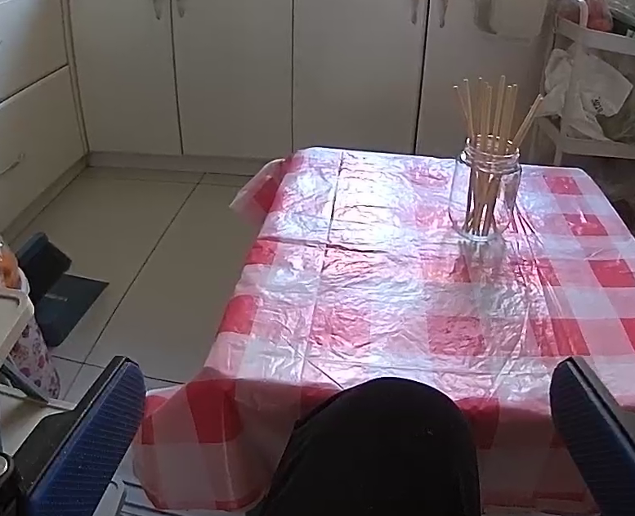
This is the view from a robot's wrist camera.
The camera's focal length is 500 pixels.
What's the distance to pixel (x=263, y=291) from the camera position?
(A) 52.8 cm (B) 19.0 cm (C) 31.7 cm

(A)

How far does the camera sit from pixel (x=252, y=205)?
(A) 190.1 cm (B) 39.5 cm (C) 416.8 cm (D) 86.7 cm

(D)

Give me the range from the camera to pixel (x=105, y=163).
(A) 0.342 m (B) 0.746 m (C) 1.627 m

(C)

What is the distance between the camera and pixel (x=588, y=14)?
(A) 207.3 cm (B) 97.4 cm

(B)

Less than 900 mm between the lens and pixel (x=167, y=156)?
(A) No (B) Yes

(A)

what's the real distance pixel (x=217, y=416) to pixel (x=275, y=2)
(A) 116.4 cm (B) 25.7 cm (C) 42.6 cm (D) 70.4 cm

(A)

